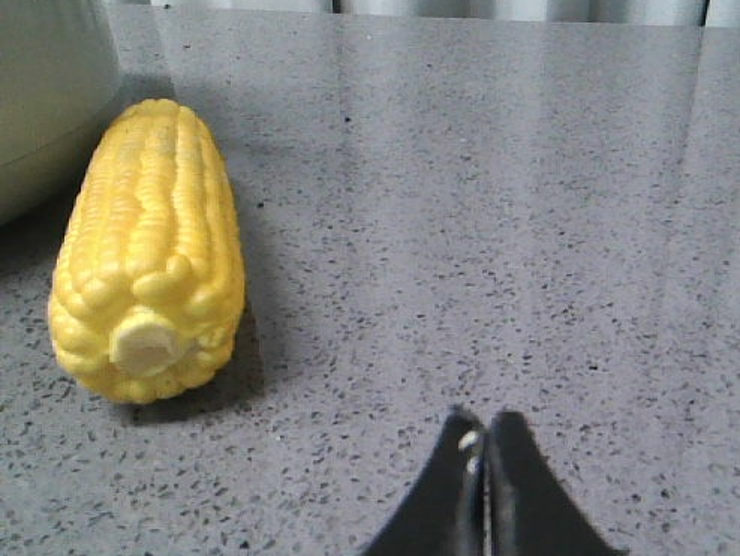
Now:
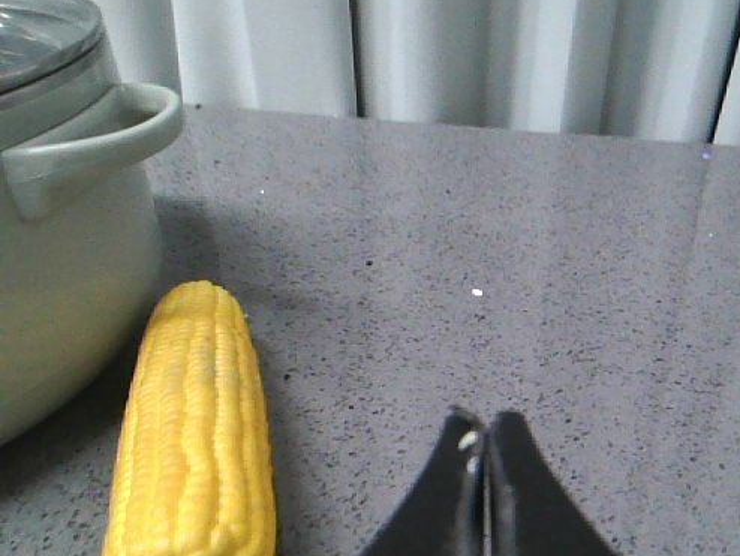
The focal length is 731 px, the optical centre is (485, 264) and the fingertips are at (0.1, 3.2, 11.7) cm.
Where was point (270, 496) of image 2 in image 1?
[237, 257]
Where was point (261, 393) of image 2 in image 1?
[228, 185]
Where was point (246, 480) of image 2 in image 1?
[209, 230]
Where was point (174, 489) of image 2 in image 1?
[126, 222]
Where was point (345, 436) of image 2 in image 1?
[323, 249]
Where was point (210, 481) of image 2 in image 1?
[166, 219]
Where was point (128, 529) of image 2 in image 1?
[74, 260]
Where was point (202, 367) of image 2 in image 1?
[161, 144]
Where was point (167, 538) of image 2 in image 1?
[117, 262]
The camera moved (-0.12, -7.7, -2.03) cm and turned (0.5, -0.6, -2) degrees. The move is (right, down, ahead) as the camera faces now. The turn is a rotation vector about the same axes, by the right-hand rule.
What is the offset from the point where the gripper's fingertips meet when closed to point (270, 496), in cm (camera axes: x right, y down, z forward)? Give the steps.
Match in image 1: (237, 257)
Lens distortion: small
With the camera's turn undone = (237, 257) rotated by (-0.5, 0.6, 2) degrees = (246, 255)
Parallax in y = 255 − 496 = -241 px
Pixels from centre = 255 − 264 = -9 px
Depth = (focal length × move down − pixels from centre × move ahead) / parallax = (731 × (-7.7) − (-9) × (-2.03)) / (-241) = (-5628.7 − 18.27) / (-241) = -5646.97 / (-241) = 23.4 cm
Right of the camera = (x − centre x) × depth / focal length = (270 − 485) × 23.4 / 731 = -6.9 cm
Down from the camera = (y − centre y) × depth / focal length = (496 − 264) × 23.4 / 731 = 7.4 cm
From the fingertips = (right, down, depth) − fingertips = (-6.9, 7.4, 23.4) − (0.1, 3.2, 11.7) = (-7.0, 4.2, 11.7) cm
Would closing now pinch that exact spot? no
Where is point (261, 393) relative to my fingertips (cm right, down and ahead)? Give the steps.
Match in image 1: (228, 185)
Lens distortion: small
With the camera's turn undone = (228, 185) rotated by (-0.5, 0.6, 2) degrees = (240, 183)
Parallax in y = 183 − 393 = -210 px
Pixels from centre = 183 − 264 = -81 px
Depth = (focal length × move down − pixels from centre × move ahead) / parallax = (731 × (-7.7) − (-81) × (-2.03)) / (-210) = (-5628.7 − 164.43) / (-210) = -5793.13 / (-210) = 27.6 cm
Right of the camera = (x − centre x) × depth / focal length = (261 − 485) × 27.6 / 731 = -8.5 cm
Down from the camera = (y − centre y) × depth / focal length = (393 − 264) × 27.6 / 731 = 4.9 cm
From the fingertips = (right, down, depth) − fingertips = (-8.5, 4.9, 27.6) − (0.1, 3.2, 11.7) = (-8.6, 1.7, 15.9) cm
Would closing now pinch that exact spot? no
